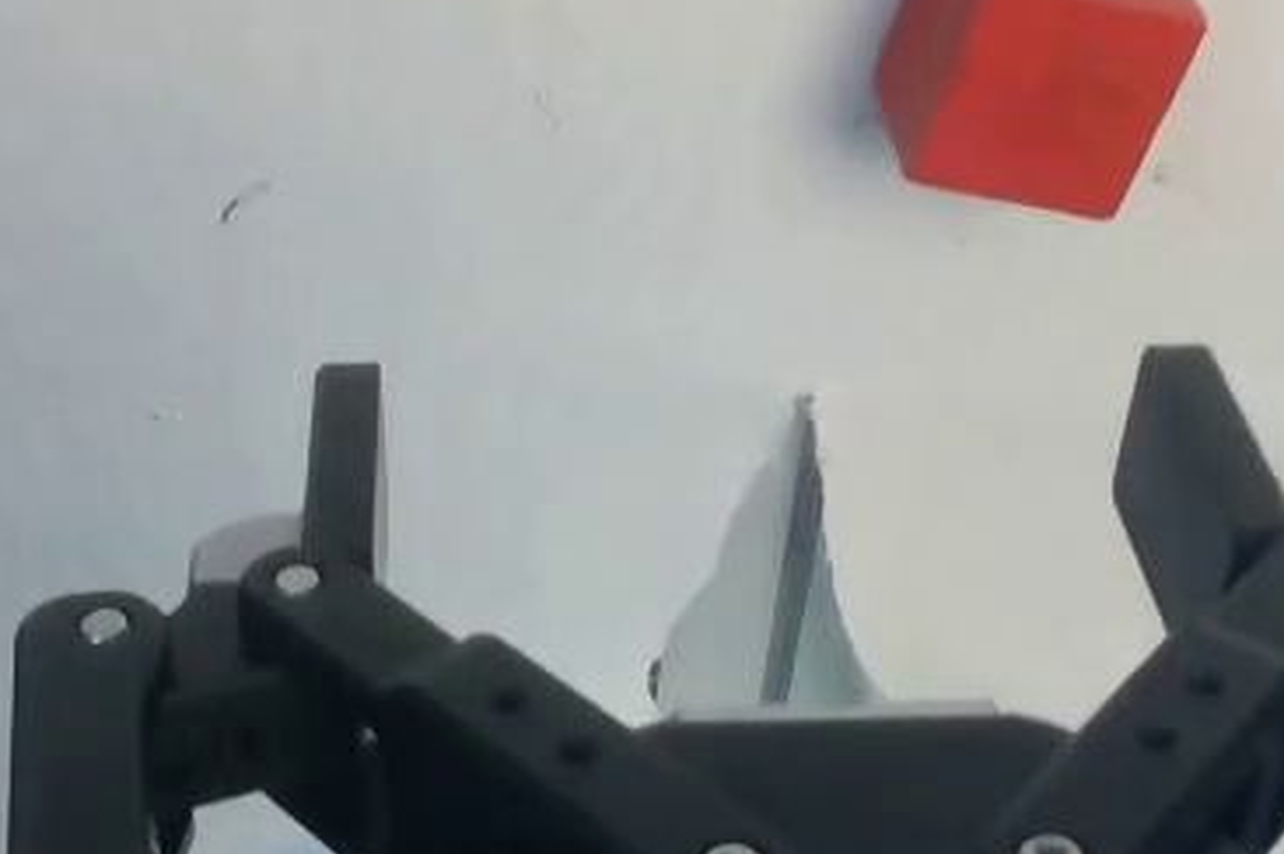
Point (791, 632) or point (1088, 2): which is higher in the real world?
point (1088, 2)

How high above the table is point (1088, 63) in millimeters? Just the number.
51

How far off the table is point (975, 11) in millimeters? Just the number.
50

